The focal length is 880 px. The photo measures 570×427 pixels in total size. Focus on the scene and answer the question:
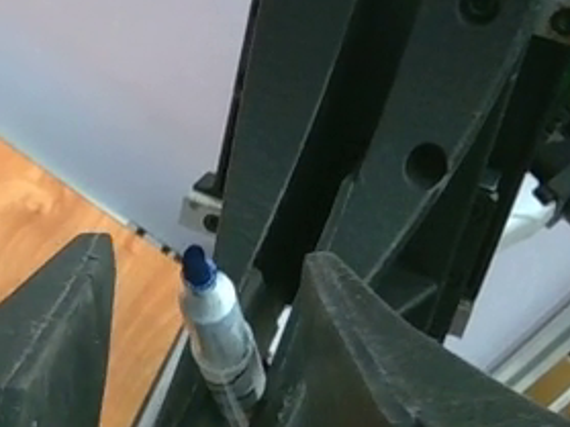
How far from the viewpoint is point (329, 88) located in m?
0.181

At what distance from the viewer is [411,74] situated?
176 millimetres

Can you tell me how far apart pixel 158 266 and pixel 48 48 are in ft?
0.776

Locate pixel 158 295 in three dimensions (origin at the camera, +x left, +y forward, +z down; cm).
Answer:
(11.3, 77.2, 7.1)

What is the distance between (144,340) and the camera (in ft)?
2.364

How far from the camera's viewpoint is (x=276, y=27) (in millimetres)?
182

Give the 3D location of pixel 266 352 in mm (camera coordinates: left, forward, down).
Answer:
(4, 174, 27)

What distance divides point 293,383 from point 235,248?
29 millimetres

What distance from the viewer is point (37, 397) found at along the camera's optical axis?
85 mm

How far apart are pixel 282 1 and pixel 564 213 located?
42.2 cm

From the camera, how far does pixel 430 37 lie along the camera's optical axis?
174 mm

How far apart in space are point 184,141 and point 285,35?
0.675 metres

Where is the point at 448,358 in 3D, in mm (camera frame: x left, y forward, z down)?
(-17, 98, 15)

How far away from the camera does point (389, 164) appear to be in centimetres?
17.6

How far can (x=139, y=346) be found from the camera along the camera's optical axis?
0.713 m

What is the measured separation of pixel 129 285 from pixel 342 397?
679mm

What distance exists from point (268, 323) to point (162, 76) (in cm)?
67.2

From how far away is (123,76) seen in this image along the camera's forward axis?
0.826 m
